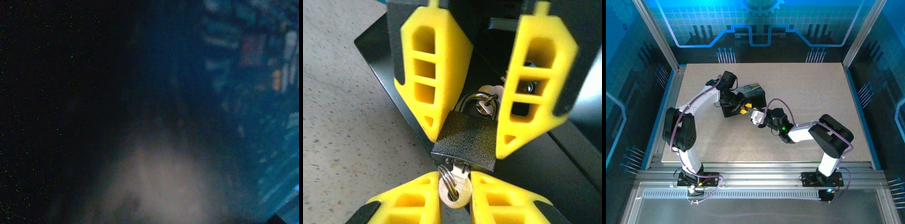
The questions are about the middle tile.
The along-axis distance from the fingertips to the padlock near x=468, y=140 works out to 0.7 centimetres.
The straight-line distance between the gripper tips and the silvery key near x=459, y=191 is 1.2 centimetres.
